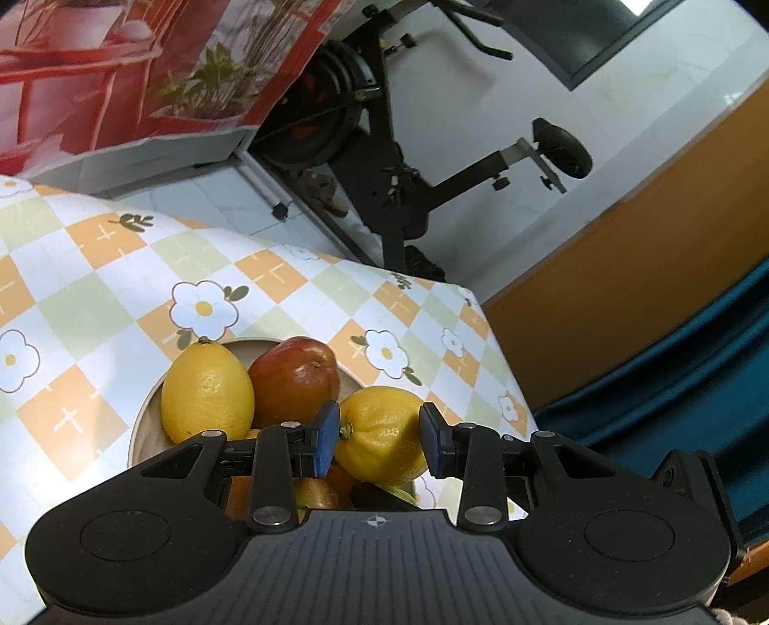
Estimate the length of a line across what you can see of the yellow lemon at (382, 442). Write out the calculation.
Real span ≈ 4.8 cm
Opposite edges: (378, 486), (388, 386)
Span in pixels = √((388 - 378)² + (486 - 386)²) = 100 px
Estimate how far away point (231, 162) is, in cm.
112.2
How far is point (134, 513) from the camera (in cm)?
5.3
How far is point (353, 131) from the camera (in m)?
1.043
